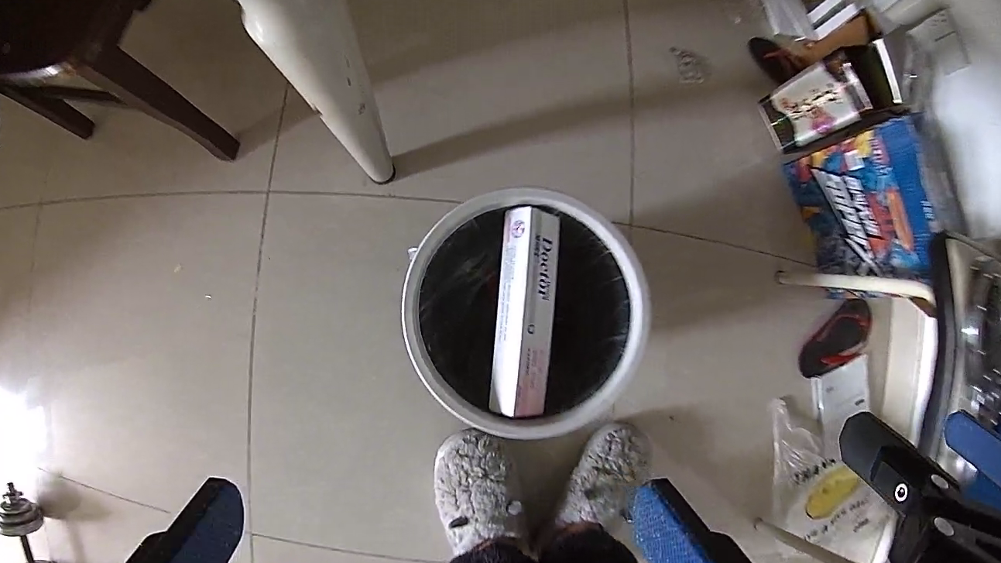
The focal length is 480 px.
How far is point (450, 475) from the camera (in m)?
0.687
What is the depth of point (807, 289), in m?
0.709
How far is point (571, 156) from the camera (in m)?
0.712
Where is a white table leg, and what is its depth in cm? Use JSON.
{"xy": [306, 10], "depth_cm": 25.0}
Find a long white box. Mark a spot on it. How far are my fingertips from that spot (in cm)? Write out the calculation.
Where the fingertips would meet: pixel (434, 468), depth ≈ 13.1 cm
Long white box: pixel (527, 312), depth ≈ 46.8 cm
Ahead = object depth - fingertip depth = 46.8 - 13.1 = 33.7 cm
Right of the fingertips ≈ 9.2 cm
Down from the fingertips ≈ -6.7 cm
Total distance = √(ahead² + right² + down²) = √(33.7² + 9.2² + (-6.7)²) = 35.6 cm
